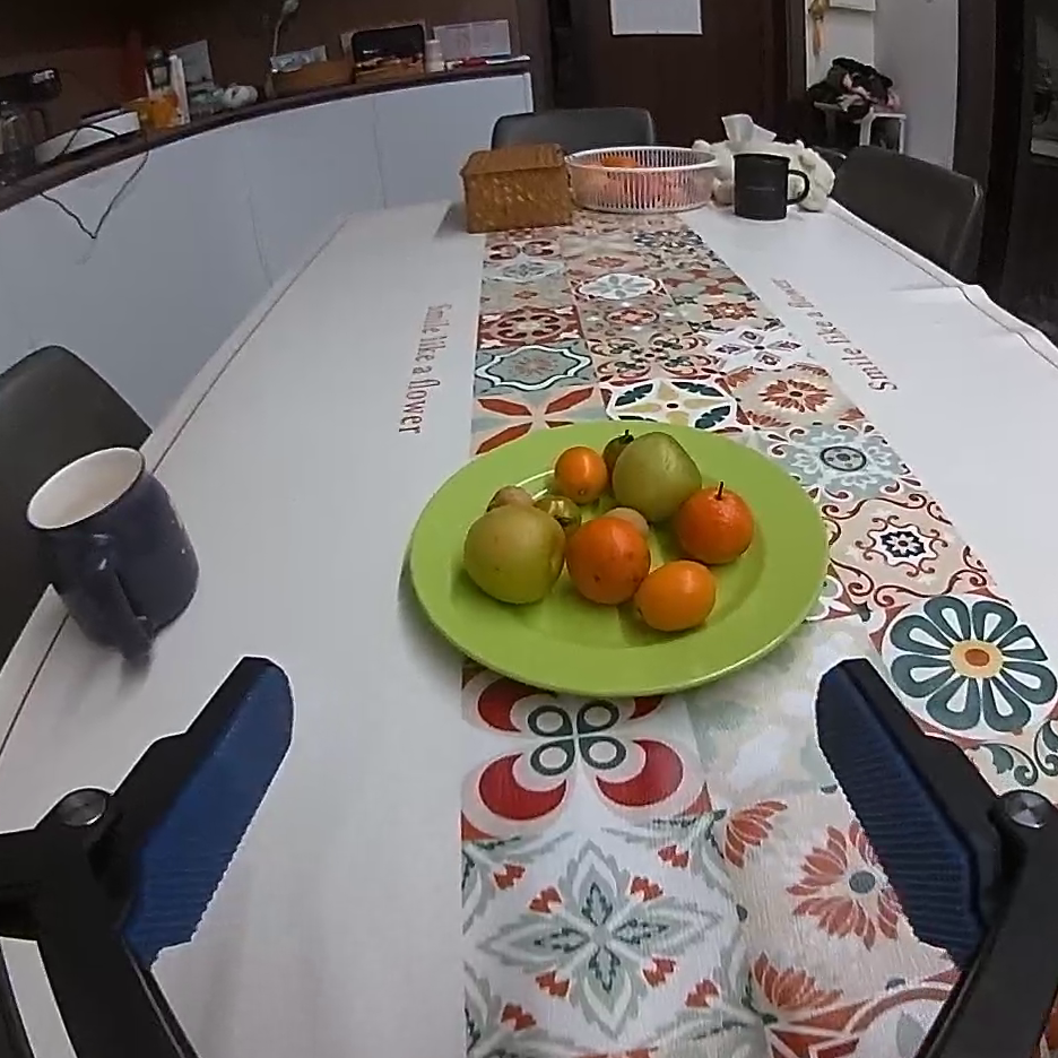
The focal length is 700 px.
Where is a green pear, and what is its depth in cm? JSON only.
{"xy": [656, 476], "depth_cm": 36.6}
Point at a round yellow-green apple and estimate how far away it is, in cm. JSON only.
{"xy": [514, 555], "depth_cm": 32.1}
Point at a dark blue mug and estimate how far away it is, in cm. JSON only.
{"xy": [116, 549], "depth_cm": 30.9}
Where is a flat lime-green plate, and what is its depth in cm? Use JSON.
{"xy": [744, 651], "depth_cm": 28.9}
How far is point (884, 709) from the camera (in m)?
0.093
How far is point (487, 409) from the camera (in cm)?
53.0
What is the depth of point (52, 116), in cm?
134.5
